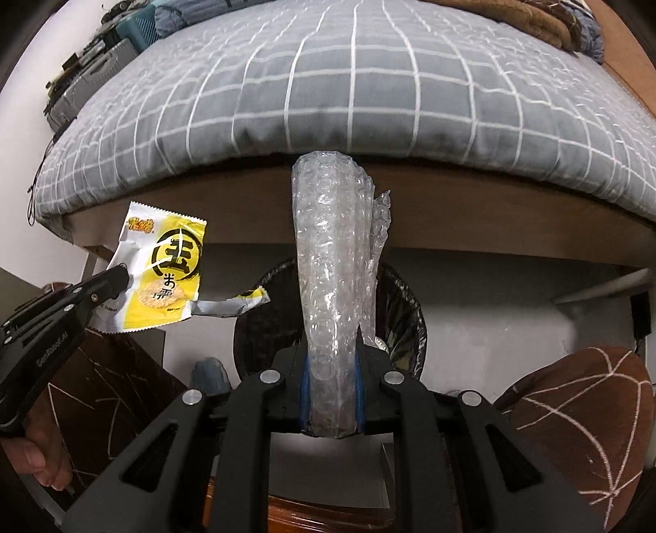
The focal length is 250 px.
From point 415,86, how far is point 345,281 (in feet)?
0.54

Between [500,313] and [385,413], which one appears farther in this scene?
[500,313]

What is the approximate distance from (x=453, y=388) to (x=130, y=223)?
2.208 ft

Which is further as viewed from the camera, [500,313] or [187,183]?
[500,313]

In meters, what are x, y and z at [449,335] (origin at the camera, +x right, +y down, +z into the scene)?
(0.284, 0.169, 0.564)

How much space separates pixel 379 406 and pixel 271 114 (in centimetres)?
20.3

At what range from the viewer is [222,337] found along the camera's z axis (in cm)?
62.8

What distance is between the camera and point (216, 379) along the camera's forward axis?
581 millimetres

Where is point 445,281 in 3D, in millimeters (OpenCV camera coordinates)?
(286, 36, 609)

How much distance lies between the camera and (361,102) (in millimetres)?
160

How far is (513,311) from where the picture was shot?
0.56 metres

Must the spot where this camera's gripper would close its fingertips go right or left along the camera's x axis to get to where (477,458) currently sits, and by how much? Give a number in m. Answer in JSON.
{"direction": "right", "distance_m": 0.034}

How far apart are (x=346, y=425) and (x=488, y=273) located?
665 mm

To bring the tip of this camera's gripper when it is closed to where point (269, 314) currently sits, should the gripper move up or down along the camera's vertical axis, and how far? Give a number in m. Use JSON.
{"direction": "down", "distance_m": 0.046}

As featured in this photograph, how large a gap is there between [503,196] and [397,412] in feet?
0.88

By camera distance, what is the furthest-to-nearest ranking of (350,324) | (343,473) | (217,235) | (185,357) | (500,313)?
1. (185,357)
2. (500,313)
3. (343,473)
4. (217,235)
5. (350,324)

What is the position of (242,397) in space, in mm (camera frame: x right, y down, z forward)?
(-27, 39, 64)

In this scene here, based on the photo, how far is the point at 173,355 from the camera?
0.62 meters

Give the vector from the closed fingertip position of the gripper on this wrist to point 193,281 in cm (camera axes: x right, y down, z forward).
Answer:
(-10.9, -2.5, 4.3)

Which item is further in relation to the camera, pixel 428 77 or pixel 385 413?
pixel 428 77

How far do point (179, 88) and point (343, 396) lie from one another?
1.024 ft

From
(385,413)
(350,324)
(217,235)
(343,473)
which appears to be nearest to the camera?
(385,413)

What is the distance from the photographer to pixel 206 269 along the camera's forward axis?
2.275ft

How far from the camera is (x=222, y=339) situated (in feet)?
2.06

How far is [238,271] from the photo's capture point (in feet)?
2.23

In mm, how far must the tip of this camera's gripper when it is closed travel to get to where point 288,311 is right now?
362

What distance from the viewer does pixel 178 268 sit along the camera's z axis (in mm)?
166
